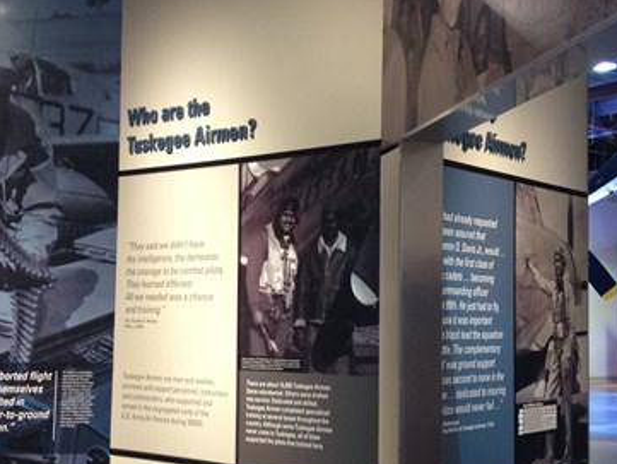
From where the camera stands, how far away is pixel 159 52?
238 inches

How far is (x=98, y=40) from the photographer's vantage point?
625 cm

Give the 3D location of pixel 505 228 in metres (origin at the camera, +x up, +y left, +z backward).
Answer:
(0.02, -1.10, -5.59)

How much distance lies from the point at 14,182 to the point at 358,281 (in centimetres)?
245

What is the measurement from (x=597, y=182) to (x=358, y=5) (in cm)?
840

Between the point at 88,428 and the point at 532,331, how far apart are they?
8.94ft

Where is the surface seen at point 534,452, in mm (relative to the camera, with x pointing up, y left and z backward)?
(-1259, -1286, -5692)

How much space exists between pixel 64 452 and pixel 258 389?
4.91 ft

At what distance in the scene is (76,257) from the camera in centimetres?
611

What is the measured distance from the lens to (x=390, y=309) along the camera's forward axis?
188 inches

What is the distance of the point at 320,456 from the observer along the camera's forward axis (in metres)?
5.03

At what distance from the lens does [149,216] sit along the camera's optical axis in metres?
5.96

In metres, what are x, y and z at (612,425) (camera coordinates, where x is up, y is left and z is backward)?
(-3.00, -4.72, -15.53)

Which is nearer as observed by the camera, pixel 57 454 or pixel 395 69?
pixel 395 69

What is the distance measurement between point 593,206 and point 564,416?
19459 mm

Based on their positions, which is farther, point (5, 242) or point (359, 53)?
point (5, 242)

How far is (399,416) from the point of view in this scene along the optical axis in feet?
15.2

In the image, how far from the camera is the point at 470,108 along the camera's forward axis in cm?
409

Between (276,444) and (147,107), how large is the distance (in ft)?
7.27

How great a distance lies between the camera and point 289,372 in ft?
17.1
